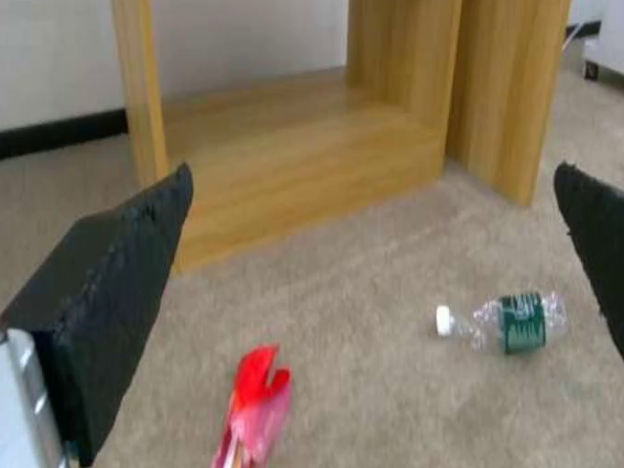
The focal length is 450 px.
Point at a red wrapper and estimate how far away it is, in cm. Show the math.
Pixel: (256, 408)
Edges: (229, 405), (286, 419)
Apparent span = √((286 − 229)² + (419 − 405)²) = 59 px
Actual span ≈ 6.9 cm
Depth = focal length × actual span ÷ apparent span = 450 × 6.9 ÷ 59 = 52.6 cm
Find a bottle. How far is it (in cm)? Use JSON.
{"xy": [509, 321], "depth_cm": 58.5}
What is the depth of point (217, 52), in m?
1.139
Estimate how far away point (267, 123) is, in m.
0.937
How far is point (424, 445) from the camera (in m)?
0.512
